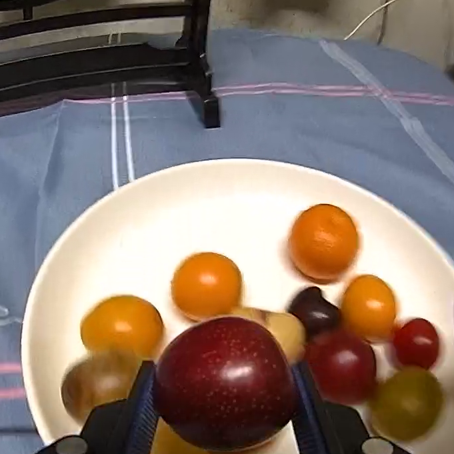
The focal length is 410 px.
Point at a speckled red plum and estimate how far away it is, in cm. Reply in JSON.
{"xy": [223, 381], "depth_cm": 9.4}
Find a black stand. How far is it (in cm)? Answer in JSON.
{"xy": [37, 64], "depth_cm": 34.6}
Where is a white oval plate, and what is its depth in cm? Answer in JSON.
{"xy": [83, 257], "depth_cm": 22.8}
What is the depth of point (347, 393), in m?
0.179
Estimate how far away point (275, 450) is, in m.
0.184
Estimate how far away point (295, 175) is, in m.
0.283
